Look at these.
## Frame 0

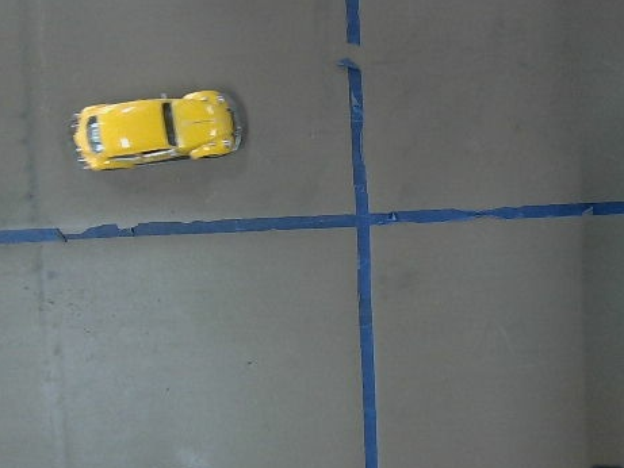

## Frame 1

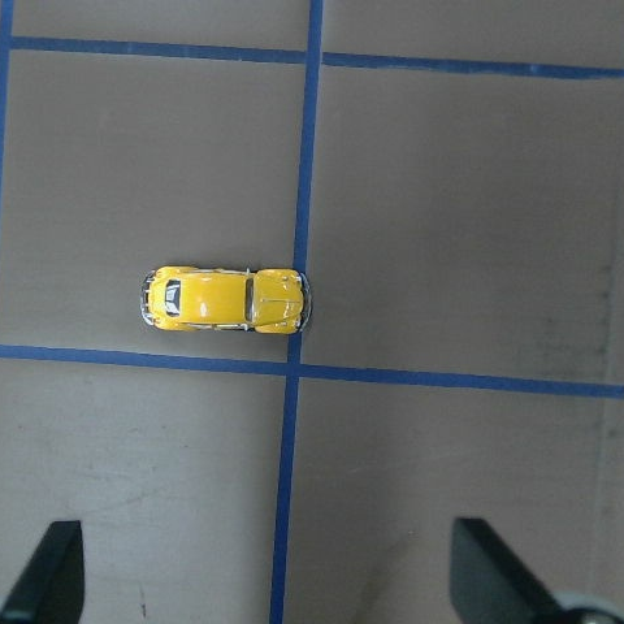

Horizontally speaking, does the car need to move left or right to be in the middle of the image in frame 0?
right
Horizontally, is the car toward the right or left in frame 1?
left
